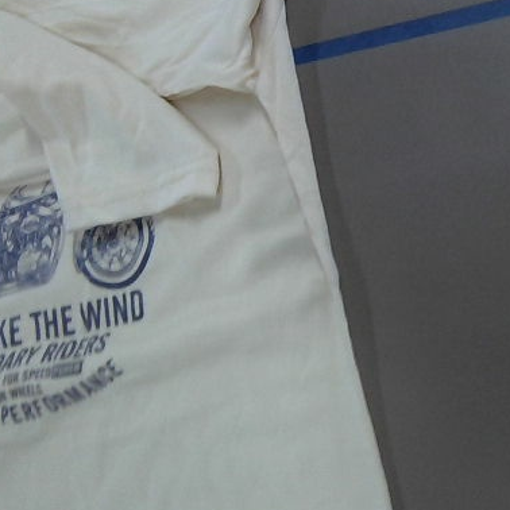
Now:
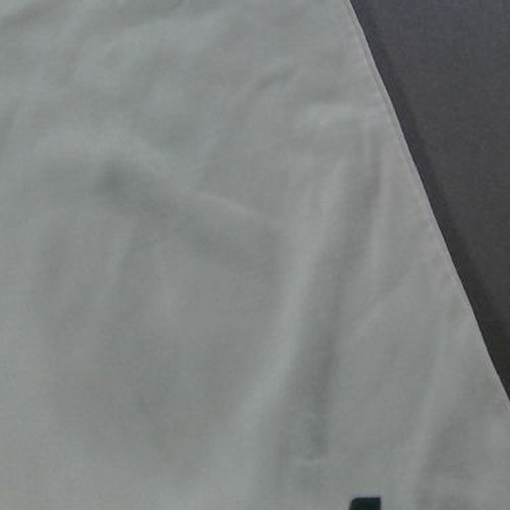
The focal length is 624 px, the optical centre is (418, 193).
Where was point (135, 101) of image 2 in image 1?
[242, 501]
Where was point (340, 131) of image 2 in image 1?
out of view
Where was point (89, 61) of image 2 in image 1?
[218, 465]
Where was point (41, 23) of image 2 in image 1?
[191, 431]
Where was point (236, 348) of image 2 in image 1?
out of view
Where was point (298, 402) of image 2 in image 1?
out of view
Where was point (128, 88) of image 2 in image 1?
[239, 491]
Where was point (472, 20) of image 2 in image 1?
[457, 495]
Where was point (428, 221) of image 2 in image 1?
out of view
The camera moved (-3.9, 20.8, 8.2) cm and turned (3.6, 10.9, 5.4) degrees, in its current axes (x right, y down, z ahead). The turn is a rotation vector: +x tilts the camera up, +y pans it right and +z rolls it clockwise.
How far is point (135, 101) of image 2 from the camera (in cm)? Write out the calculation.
Same point in image 1: (242, 501)
Lens distortion: small
Without the rotation = (242, 501) rotated by (-3.6, -10.9, -5.4) degrees = (132, 600)
Shift in y = 600 - 101 = 499 px
Pixels from centre = 600 - 193 = 407 px
Depth = (focal length * move down - pixels from centre * move ahead) / shift = (624 * 20.8 - 407 * 8.2) / 499 = (12979.2 - 3337.4) / 499 = 9641.8 / 499 = 19.3 cm
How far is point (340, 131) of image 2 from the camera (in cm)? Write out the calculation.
Same point in image 1: out of view, so can't triangulate
Estimated depth: about 18.6 cm
